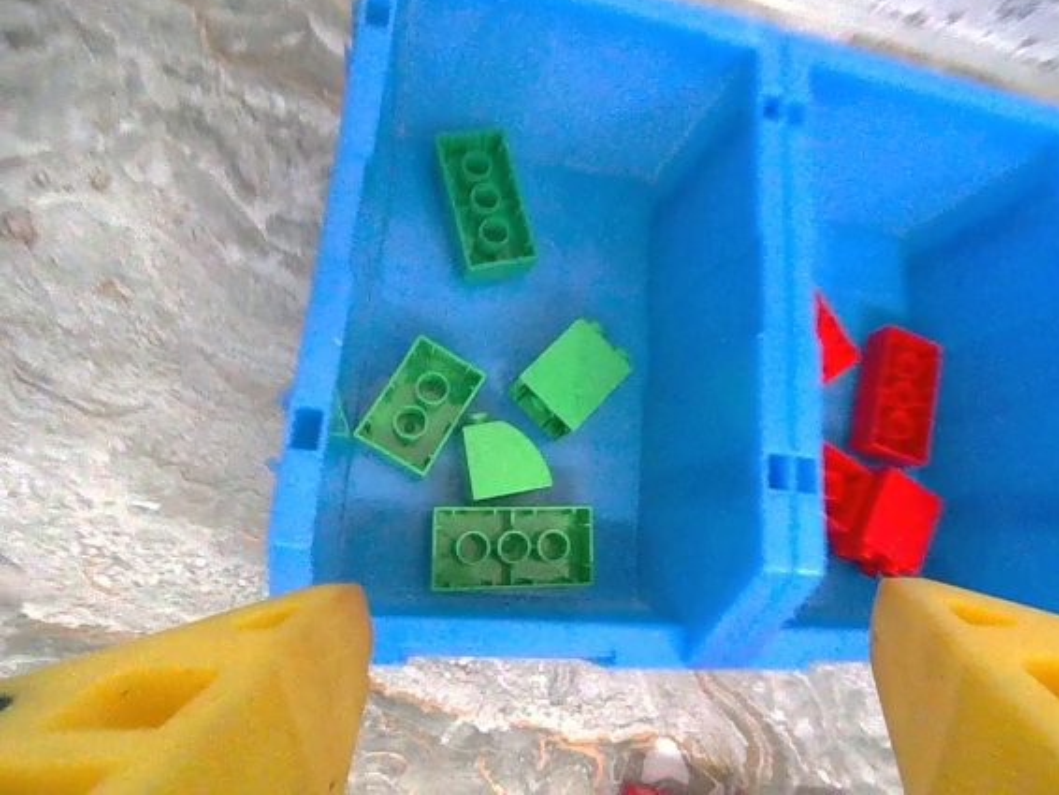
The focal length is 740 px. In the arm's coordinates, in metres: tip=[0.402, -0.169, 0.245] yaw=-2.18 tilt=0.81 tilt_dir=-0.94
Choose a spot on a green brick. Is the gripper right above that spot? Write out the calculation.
Green brick: at (483, 547)
Going straight down, the gripper lands at: (444, 595)
Offset right in the picture ≈ 0.014 m
Offset up in the picture ≈ 0.018 m
Picture right, in the arm's axes = (cos(yaw), sin(yaw)) = (cos(-2.18), sin(-2.18)) = (-0.572, -0.820)
Picture up, in the arm's axes = (-sin(yaw), cos(yaw)) = (0.820, -0.572)
Move = offset right * picture right + offset up * picture up = 0.014 * (-0.572, -0.820) + 0.018 * (0.820, -0.572) = (0.007, -0.022) m
Goal = tip + move = (0.402, -0.169) + (0.007, -0.022) = (0.409, -0.191) m
Length of the move = sqrt(0.007^2 + (-0.022)^2) = 0.023 m
Lined up (within 0.02 m)? 0.023 >= 0.02, so no
